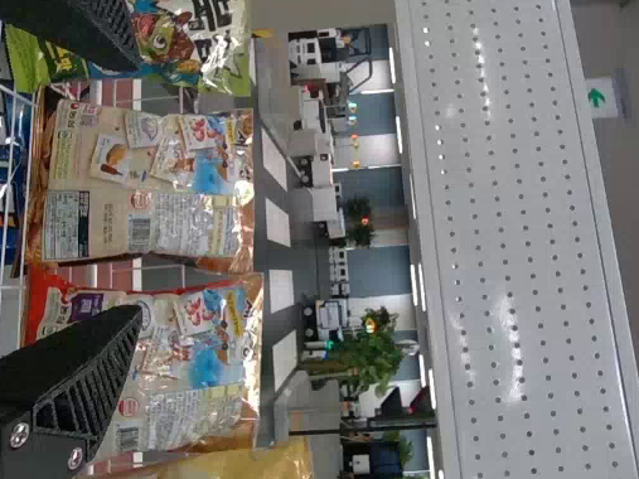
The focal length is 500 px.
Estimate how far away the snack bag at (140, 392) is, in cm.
39.8
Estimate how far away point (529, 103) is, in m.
0.52
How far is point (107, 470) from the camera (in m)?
0.42
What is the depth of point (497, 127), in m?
0.52
